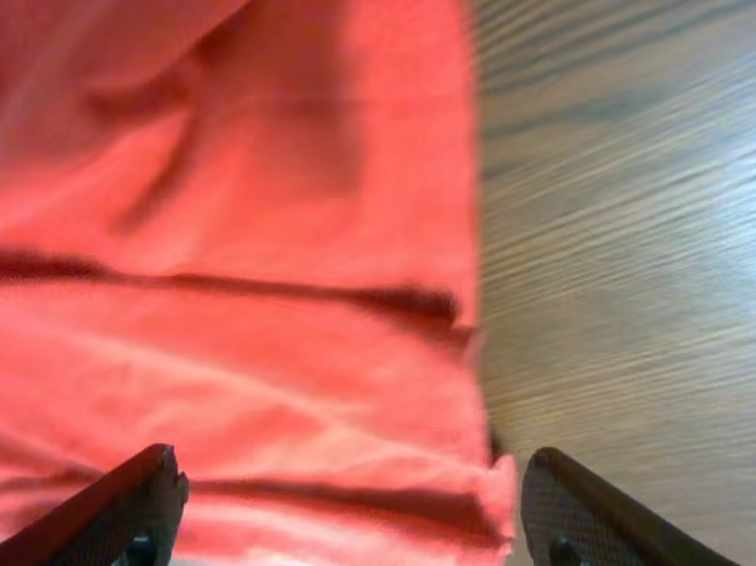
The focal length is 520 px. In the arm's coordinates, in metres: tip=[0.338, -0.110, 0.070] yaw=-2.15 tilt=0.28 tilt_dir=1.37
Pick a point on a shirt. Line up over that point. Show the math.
Shirt: at (163, 234)
Going straight down, the gripper lands at: (421, 267)
Offset right in the picture ≈ -0.090 m
Offset up in the picture ≈ -0.001 m
Picture right, in the arm's axes = (cos(yaw), sin(yaw)) = (cos(-2.15), sin(-2.15)) = (-0.547, -0.837)
Picture up, in the arm's axes = (-sin(yaw), cos(yaw)) = (0.837, -0.547)
Move = offset right * picture right + offset up * picture up = -0.090 * (-0.547, -0.837) + (-0.001) * (0.837, -0.547) = (0.048, 0.076) m
Target = tip + move = (0.338, -0.110) + (0.048, 0.076) = (0.386, -0.034) m
Length of the move = sqrt(0.048^2 + 0.076^2) = 0.090 m
Lined up already (within 0.02 m)? 0.090 >= 0.02, so no
